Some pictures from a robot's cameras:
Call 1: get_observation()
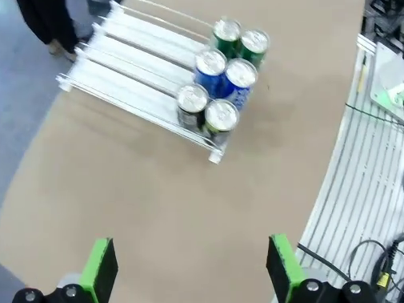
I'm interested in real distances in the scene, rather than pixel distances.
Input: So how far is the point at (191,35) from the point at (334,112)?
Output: about 37.5 cm
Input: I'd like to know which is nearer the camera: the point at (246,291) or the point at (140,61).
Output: the point at (246,291)
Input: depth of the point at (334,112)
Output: about 61.5 cm
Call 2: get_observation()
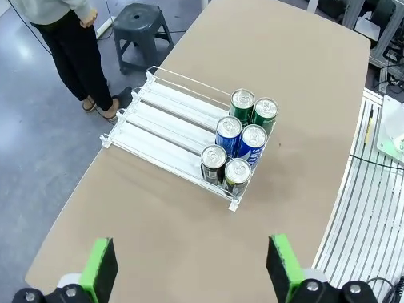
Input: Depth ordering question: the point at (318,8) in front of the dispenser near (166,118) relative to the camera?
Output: nope
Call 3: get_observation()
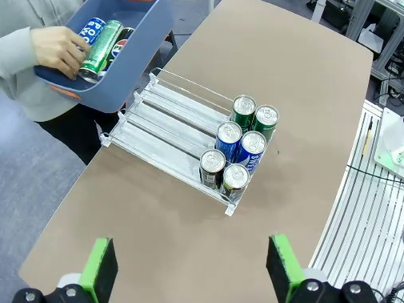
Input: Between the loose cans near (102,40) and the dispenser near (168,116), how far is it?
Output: about 27.6 cm
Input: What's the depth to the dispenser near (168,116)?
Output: about 75.9 cm
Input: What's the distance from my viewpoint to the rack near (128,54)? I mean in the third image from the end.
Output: about 60.4 cm
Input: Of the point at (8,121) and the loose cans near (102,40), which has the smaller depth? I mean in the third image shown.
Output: the loose cans near (102,40)
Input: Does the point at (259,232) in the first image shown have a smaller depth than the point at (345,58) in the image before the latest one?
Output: yep
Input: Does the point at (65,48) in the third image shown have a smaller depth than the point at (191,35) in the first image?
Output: yep
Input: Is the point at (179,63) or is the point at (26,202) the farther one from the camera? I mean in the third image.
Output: the point at (26,202)
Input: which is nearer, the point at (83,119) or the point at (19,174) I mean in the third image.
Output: the point at (83,119)
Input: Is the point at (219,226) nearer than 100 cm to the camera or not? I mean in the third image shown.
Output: yep
